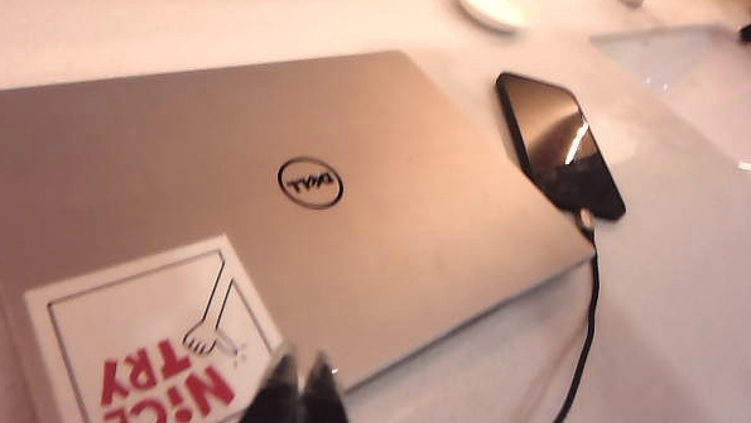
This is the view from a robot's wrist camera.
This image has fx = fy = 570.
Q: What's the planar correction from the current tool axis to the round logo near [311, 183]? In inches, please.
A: 0.8 in to the left, 4.2 in down
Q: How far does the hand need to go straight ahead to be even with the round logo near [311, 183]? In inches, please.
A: ~8.7 in
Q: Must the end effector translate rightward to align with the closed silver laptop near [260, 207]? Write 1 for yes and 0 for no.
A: 0
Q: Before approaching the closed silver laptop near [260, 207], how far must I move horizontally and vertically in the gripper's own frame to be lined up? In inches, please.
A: 1.8 in to the left, 4.0 in down
